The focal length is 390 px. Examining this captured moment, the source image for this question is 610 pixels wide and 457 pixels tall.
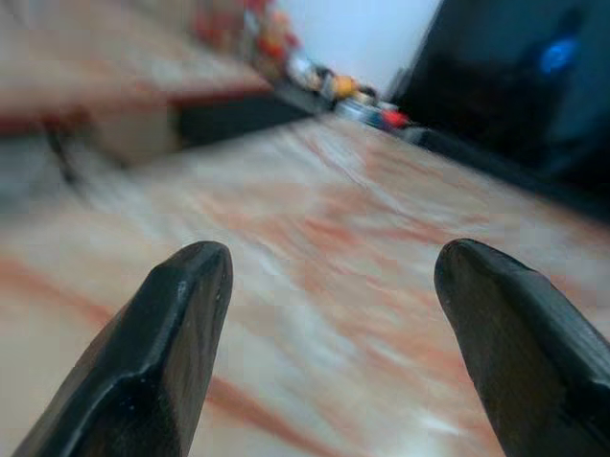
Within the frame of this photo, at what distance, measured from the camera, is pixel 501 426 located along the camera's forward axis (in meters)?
0.07

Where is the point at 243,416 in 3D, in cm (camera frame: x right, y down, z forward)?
(-3.1, 9.3, 19.3)

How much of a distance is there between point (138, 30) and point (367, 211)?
0.83 metres

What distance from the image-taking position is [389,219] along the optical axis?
47.0cm

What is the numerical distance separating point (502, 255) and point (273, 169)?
1.261 ft

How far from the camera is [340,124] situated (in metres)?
0.74

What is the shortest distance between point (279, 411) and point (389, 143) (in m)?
0.66

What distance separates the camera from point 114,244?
25.3cm

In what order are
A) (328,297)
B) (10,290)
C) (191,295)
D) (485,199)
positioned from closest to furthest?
(191,295), (10,290), (328,297), (485,199)

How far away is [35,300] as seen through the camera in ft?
0.66

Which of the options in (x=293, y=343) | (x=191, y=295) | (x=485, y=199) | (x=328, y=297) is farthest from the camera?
(x=485, y=199)

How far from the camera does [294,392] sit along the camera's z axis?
21.6cm

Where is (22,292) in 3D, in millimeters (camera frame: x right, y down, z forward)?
(-145, 33, 201)

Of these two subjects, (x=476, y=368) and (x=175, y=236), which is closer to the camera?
(x=476, y=368)

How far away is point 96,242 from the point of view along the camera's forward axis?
0.815ft

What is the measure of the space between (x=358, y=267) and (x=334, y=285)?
0.156 feet

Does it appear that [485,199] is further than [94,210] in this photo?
Yes

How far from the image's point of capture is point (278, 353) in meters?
0.23

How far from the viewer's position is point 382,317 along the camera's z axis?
306 mm

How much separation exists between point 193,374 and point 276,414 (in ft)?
0.48

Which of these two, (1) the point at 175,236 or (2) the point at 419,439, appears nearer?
(2) the point at 419,439

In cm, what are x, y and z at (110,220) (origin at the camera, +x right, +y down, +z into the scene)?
(-13.4, -0.5, 27.0)

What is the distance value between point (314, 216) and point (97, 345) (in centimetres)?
33.5
